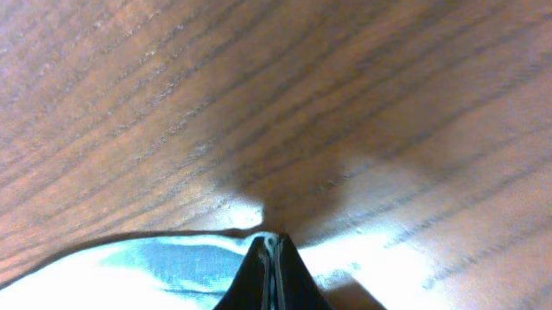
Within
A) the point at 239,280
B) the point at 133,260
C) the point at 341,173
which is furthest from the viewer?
the point at 133,260

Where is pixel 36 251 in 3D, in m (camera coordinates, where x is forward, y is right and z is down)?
(0.125, -0.107, 0.043)

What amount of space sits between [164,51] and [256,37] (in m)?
0.029

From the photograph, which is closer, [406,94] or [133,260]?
[406,94]

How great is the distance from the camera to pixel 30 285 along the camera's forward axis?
0.133 metres

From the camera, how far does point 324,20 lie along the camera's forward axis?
7.7 cm

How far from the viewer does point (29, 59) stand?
97 mm

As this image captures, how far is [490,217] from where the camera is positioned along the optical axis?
0.085 metres

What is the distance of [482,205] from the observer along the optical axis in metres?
0.084

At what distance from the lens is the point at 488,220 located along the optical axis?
3.35 inches

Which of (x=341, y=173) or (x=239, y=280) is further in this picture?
(x=341, y=173)

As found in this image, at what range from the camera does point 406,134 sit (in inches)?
3.22

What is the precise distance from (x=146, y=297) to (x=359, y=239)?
93 mm

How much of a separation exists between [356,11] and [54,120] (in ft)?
0.356

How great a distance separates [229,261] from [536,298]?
9.9 centimetres

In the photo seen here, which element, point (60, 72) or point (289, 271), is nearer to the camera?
point (289, 271)

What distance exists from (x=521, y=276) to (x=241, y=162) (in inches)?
3.66

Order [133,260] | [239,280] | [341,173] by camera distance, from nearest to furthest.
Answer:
[239,280] → [341,173] → [133,260]

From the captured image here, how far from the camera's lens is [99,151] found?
10.3 cm

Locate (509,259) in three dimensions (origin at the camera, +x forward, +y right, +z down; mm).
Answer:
(88, 70, 32)

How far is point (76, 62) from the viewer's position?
0.308ft

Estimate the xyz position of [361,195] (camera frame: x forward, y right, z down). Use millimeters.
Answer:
(90, 26, 13)

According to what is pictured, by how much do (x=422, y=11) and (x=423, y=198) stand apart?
0.170 feet
